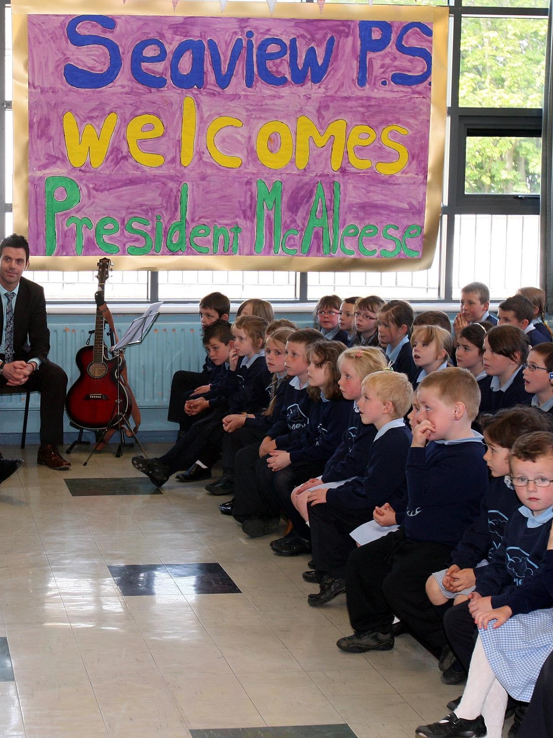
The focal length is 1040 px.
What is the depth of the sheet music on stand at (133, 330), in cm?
574.2
